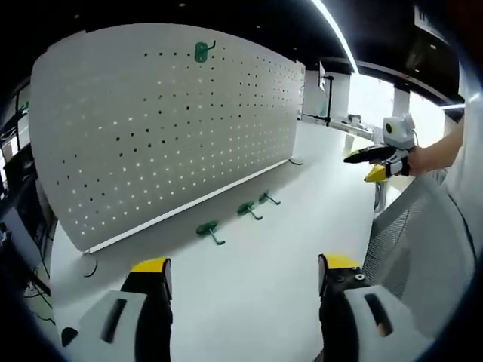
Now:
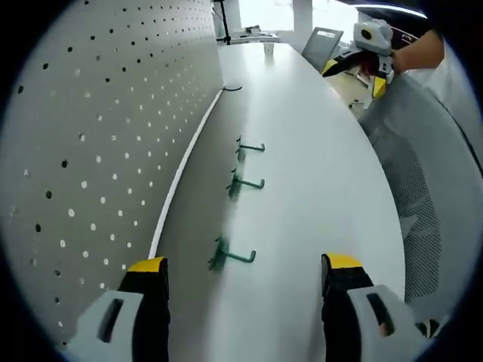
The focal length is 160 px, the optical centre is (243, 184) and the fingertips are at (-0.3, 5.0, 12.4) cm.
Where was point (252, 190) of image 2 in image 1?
[252, 218]
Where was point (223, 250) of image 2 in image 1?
[211, 231]
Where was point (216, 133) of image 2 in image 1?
[257, 184]
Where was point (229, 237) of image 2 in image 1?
[219, 228]
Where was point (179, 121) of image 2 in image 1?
[233, 165]
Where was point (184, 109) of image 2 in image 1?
[240, 160]
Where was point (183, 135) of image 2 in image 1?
[231, 174]
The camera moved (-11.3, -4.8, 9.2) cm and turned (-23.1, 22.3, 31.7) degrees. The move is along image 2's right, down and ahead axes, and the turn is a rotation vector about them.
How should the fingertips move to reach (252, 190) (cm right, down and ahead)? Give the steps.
Same point in image 1: (252, 218)
Lens distortion: small
Corrected for the turn = (252, 218) rotated by (23.1, -22.3, -31.7) degrees = (190, 163)
Disparity in x = 190 - 252 = -62 px
Pixels from centre = 190 - 243 = -53 px
Depth = (focal length * move right - pixels from centre * move ahead) / disparity = (160 * (-11.3) - (-53) * 9.2) / (-62) = (-1808 - (-487.6)) / (-62) = -1320.4 / (-62) = 21.3 cm
Right of the camera = (x - centre x) * depth / focal length = (252 - 243) * 21.3 / 160 = 1.2 cm
Down from the camera = (y - centre y) * depth / focal length = (190 - 184) * 21.3 / 160 = 0.8 cm
From the fingertips = (right, down, depth) - fingertips = (1.2, 0.8, 21.3) - (-0.3, 5.0, 12.4) = (1.5, -4.2, 8.9) cm
Would closing now pinch that exact spot? no
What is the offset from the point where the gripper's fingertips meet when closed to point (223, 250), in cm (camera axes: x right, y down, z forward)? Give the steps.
Same point in image 1: (211, 231)
Lens distortion: small
Corrected for the turn = (211, 231) rotated by (23.1, -22.3, -31.7) degrees = (160, 198)
Disparity in x = 160 - 223 = -63 px
Pixels from centre = 160 - 243 = -83 px
Depth = (focal length * move right - pixels from centre * move ahead) / disparity = (160 * (-11.3) - (-83) * 9.2) / (-63) = (-1808 - (-763.6)) / (-63) = -1044.4 / (-63) = 16.6 cm
Right of the camera ≈ -2.2 cm
Down from the camera ≈ 7.4 cm
From the fingertips = (right, down, depth) - fingertips = (-2.2, 7.4, 16.6) - (-0.3, 5.0, 12.4) = (-1.9, 2.4, 4.2) cm
Would closing now pinch that exact spot? no
